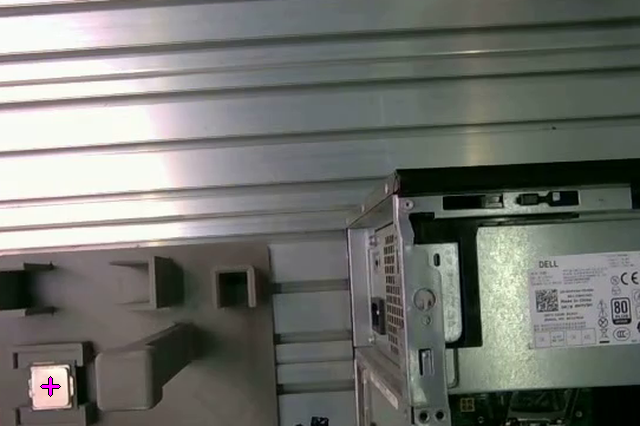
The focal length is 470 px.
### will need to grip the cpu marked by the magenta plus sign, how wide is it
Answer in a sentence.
Edge to edge, the cpu marked by the magenta plus sign spans 3.3 centimeters.

